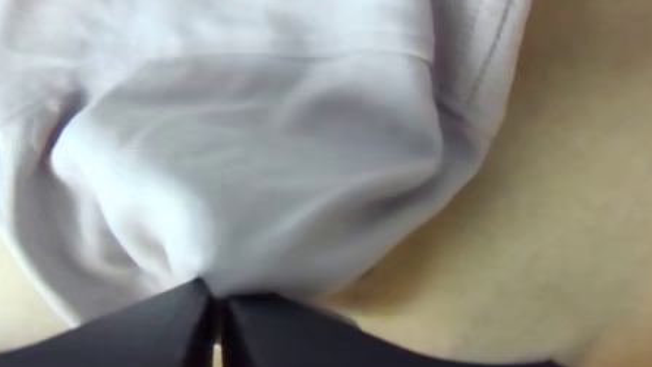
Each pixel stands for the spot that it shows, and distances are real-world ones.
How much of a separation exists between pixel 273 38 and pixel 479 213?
90 mm

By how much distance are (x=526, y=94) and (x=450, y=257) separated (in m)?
0.065

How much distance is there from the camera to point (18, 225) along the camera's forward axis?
0.156m

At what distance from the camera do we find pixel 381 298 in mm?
193

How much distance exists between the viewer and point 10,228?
15.6cm

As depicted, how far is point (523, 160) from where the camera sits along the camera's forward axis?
158mm

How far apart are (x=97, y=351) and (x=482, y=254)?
0.149 meters

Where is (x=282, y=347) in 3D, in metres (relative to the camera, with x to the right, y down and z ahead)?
(-0.005, 0.022, 0.066)

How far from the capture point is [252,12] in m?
0.137

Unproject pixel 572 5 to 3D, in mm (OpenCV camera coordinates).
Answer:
(76, -50, 131)

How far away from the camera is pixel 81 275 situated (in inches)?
6.70

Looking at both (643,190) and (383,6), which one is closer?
(383,6)

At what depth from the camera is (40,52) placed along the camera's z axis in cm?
14.5

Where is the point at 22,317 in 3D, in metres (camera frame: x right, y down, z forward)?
(-0.162, 0.077, 0.233)

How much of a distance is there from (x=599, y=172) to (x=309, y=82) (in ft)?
0.345

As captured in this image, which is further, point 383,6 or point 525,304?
point 525,304

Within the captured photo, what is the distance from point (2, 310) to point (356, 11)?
0.245 metres

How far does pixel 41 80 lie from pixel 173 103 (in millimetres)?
54

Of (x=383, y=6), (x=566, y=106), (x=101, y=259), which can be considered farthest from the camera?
(x=101, y=259)

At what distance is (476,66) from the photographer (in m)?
0.129

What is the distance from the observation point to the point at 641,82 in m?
0.140

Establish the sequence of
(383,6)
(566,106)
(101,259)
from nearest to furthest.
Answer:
1. (383,6)
2. (566,106)
3. (101,259)

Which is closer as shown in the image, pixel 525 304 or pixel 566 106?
pixel 566 106
